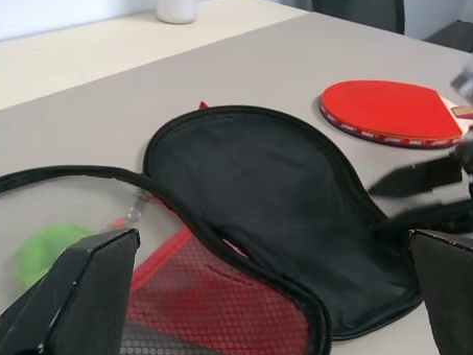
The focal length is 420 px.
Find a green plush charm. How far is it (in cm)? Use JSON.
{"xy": [38, 253], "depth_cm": 26.2}
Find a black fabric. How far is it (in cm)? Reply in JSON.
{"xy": [265, 179], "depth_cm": 35.5}
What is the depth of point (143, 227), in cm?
30.4
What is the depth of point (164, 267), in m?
0.256
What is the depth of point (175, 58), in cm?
57.8
